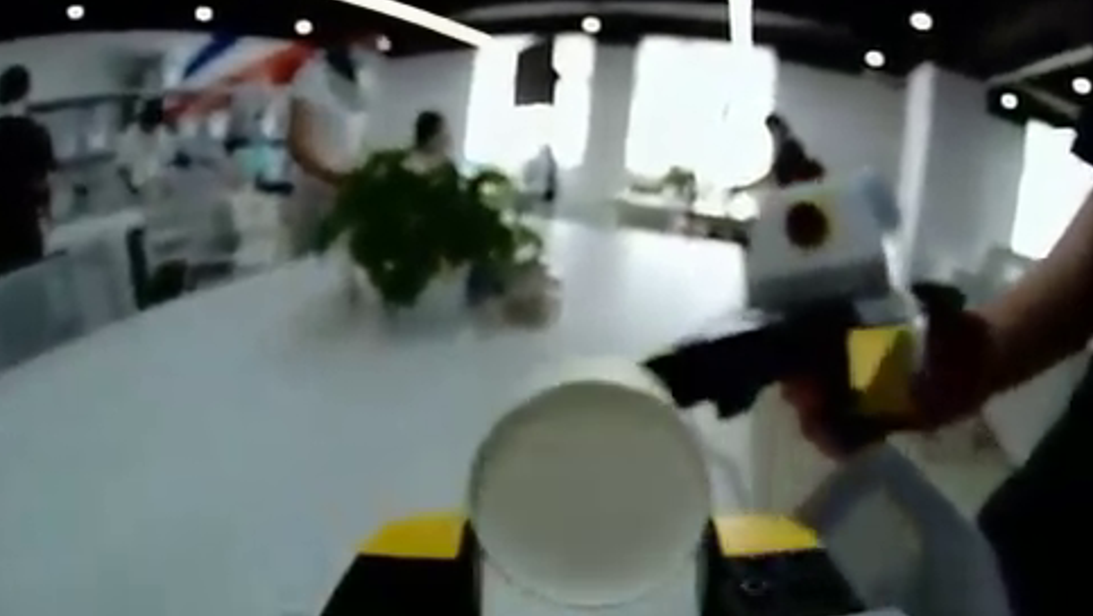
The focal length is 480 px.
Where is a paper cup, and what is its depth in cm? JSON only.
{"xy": [589, 497], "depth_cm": 10.2}
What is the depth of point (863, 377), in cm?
19.9
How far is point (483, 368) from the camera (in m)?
0.714
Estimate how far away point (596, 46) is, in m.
5.030
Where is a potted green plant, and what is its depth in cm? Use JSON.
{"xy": [444, 227], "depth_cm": 77.0}
